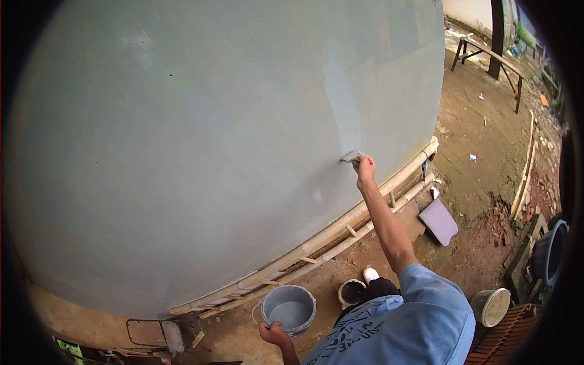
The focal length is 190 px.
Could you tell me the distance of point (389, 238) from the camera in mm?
429

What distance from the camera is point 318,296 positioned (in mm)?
1409

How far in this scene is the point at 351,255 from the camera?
1.47 m

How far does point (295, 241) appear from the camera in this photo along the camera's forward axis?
3.841 ft

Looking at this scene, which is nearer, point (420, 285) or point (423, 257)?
point (420, 285)

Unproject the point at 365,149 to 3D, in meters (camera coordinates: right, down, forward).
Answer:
(0.333, -0.123, 0.783)

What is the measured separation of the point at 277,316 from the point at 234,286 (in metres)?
0.77

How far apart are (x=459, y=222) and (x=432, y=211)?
1.256ft

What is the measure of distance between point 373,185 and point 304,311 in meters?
0.59

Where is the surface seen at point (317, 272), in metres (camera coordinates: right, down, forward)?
(0.241, 0.840, 1.502)

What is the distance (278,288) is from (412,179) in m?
1.59

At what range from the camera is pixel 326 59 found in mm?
415

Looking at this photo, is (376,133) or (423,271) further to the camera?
(376,133)

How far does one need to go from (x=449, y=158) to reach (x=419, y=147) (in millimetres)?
910

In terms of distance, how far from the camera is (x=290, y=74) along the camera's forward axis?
1.325ft

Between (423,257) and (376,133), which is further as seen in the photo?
(423,257)

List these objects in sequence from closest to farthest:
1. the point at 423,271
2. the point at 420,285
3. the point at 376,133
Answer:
the point at 420,285 < the point at 423,271 < the point at 376,133

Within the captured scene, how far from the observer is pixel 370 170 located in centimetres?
55.7

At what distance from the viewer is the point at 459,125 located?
1518mm

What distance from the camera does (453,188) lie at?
134.9 centimetres

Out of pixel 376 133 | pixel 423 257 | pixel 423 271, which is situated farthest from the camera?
pixel 423 257

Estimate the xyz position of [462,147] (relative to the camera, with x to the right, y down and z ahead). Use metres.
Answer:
(1.947, -0.346, 1.419)

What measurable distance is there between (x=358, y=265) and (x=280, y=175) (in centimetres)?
124.5
